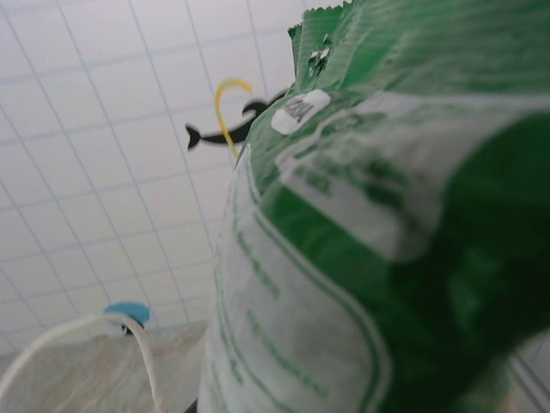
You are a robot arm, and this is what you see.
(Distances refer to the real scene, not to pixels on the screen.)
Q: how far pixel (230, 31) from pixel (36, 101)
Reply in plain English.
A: Straight line: 26.9 cm.
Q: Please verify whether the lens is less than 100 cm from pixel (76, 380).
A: Yes
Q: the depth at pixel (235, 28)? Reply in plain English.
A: 41.0 cm from the camera.
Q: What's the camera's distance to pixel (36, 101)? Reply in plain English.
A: 43.3 cm.
